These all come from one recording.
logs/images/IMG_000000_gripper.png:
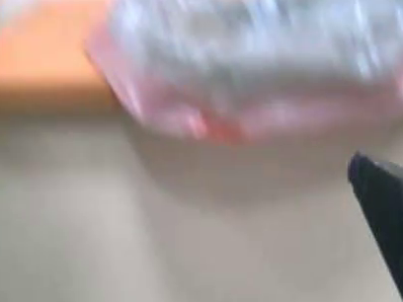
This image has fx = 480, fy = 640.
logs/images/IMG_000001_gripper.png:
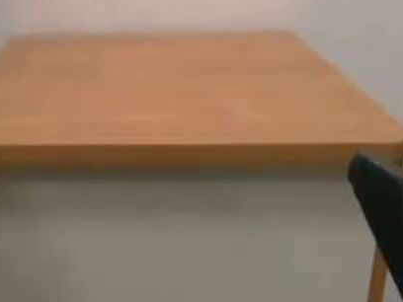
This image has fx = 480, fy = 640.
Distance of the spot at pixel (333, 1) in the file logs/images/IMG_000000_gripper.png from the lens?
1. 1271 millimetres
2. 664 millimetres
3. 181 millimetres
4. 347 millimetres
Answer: 4.
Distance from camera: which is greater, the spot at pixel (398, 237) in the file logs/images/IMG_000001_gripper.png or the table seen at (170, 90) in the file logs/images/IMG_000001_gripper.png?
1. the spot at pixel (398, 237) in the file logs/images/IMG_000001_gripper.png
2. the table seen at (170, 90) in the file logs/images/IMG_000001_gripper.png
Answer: 2.
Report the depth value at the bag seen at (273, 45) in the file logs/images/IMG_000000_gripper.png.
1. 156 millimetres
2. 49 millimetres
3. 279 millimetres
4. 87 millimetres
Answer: 3.
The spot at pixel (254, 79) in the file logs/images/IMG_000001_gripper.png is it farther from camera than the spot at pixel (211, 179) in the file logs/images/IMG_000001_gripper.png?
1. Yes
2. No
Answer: 1.
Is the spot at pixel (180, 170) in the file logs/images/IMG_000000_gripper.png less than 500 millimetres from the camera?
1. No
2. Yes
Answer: 2.
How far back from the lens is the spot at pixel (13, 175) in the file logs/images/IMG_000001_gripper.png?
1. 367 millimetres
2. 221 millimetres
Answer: 1.
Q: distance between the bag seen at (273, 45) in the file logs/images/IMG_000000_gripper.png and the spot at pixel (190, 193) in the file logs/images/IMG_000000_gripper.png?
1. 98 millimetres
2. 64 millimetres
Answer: 1.
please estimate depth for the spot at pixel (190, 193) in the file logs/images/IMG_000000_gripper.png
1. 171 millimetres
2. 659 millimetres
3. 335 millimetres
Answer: 3.
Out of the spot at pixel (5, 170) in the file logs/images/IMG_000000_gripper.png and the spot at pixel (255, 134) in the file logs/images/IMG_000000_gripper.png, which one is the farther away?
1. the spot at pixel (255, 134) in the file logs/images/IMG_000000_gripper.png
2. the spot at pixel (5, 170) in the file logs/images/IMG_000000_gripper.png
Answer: 2.
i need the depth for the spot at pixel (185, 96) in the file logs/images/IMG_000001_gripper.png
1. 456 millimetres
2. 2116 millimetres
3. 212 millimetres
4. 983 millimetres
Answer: 1.
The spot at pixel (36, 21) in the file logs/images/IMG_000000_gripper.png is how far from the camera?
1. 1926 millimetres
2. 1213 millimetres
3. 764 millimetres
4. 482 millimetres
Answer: 4.
